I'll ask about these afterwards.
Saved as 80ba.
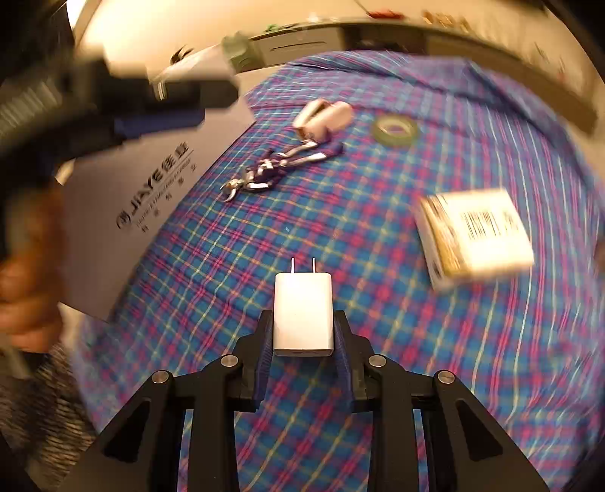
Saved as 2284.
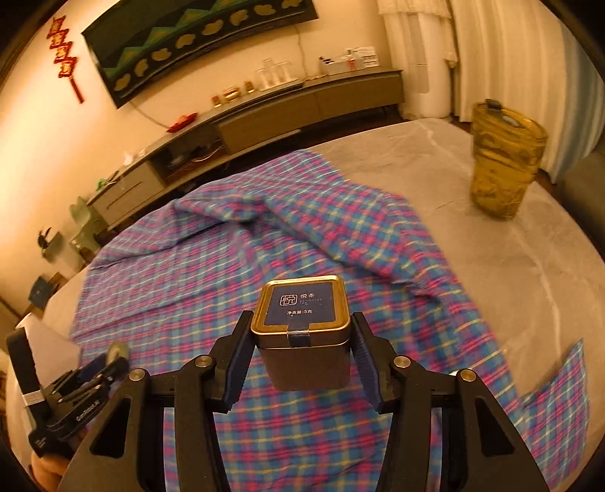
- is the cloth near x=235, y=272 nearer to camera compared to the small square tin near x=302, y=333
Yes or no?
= no
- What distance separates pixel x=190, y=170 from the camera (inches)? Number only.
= 50
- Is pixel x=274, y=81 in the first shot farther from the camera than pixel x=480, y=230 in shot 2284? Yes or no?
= yes
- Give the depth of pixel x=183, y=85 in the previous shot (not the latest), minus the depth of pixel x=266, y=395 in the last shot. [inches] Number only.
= -4
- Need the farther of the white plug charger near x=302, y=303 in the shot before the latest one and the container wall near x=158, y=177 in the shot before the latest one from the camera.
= container wall
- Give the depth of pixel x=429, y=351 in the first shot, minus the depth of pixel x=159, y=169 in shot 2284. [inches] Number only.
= -44
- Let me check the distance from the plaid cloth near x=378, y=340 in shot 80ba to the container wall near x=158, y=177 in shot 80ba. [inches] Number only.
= 9
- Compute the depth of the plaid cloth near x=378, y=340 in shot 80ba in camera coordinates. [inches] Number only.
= 5
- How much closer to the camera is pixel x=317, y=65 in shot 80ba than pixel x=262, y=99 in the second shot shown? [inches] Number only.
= 29
